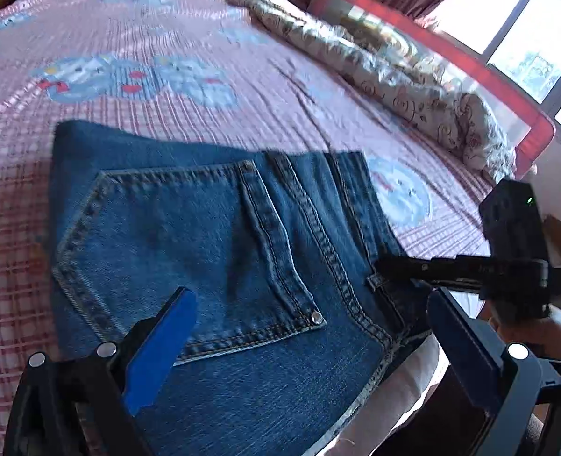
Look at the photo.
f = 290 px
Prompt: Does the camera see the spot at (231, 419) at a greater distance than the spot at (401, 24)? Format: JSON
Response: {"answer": false}

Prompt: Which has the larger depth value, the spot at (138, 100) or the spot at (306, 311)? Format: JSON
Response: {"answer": "spot at (138, 100)"}

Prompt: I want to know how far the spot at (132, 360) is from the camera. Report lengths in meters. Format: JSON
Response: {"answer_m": 0.065}

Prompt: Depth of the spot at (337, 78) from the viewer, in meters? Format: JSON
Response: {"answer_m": 0.686}

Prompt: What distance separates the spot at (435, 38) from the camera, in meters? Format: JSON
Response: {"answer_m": 1.089}

